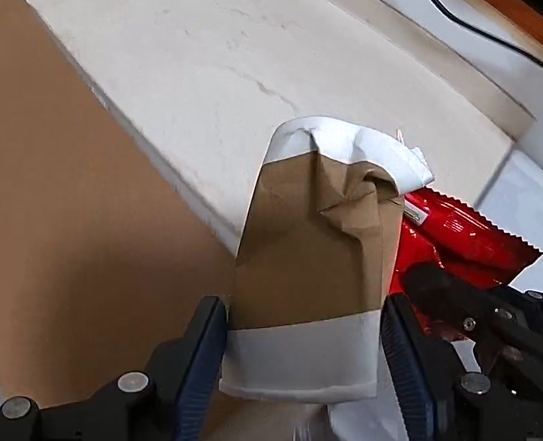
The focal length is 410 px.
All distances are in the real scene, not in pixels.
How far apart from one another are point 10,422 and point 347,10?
54.7cm

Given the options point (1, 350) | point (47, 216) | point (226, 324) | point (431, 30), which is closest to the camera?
point (226, 324)

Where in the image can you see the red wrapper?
[465, 238]

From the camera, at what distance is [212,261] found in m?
0.243

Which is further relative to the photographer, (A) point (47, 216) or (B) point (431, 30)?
(B) point (431, 30)

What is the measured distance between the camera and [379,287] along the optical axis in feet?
0.364

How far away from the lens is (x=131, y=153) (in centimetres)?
27.3

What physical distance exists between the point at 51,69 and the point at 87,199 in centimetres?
14.8

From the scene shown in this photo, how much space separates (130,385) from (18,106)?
29.0 centimetres

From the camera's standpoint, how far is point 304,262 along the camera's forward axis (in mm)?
117

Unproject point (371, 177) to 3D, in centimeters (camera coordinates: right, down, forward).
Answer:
(3.1, -1.3, 12.4)

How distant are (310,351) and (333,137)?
0.070 m

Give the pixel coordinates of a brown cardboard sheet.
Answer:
[35,179]

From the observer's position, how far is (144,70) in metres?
0.336

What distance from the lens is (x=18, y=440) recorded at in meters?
0.059

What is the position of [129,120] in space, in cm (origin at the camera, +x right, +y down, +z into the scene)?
(-11.2, -7.7, 30.0)

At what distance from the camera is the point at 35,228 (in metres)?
0.228

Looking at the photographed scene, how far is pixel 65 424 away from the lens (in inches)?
2.77

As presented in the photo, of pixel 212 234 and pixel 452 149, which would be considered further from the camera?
pixel 452 149
